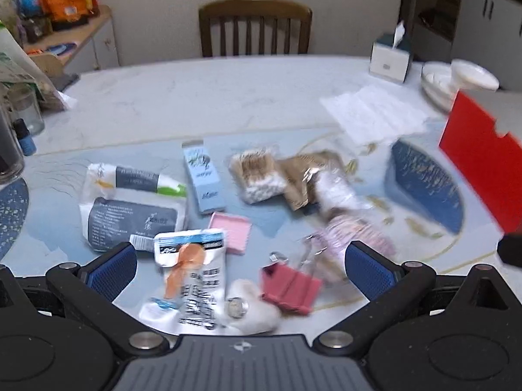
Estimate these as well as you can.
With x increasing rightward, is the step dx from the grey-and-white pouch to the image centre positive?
yes
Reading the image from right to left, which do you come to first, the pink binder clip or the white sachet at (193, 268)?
the pink binder clip
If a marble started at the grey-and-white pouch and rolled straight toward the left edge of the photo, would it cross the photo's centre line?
no
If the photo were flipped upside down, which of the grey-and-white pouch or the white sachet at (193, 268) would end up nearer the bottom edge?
the grey-and-white pouch
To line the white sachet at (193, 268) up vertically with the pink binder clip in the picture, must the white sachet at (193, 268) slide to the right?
yes
